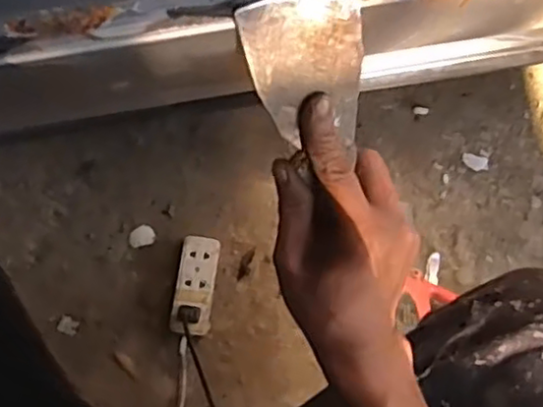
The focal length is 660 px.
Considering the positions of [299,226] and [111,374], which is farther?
[111,374]

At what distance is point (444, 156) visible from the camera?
0.830 meters

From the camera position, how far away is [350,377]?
385 millimetres

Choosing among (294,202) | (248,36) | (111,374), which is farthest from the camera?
(111,374)

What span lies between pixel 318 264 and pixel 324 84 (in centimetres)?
10.1

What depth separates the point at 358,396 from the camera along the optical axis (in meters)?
0.384

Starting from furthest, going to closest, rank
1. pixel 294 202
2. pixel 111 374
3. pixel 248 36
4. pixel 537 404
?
pixel 111 374
pixel 537 404
pixel 294 202
pixel 248 36

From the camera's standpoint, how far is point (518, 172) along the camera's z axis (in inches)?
32.58

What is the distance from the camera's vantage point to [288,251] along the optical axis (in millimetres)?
381

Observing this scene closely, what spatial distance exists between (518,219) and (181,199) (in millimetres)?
412

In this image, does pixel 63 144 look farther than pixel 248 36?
Yes

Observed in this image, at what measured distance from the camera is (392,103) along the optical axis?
84.3 cm

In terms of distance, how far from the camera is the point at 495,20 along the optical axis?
42.0 centimetres

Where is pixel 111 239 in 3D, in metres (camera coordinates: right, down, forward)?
(-0.196, 0.044, 0.808)

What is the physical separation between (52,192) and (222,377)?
0.310 metres

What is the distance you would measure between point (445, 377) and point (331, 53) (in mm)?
261

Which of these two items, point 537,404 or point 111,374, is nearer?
point 537,404

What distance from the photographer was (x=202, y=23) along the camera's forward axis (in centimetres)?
32.7

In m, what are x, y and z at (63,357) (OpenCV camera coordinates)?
(-0.248, 0.183, 0.782)

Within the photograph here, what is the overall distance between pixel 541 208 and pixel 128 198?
0.508 meters

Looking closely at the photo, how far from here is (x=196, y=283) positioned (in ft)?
2.538

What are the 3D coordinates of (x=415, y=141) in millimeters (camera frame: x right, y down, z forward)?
(180, -78, 834)

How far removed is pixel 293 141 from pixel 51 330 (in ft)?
1.745
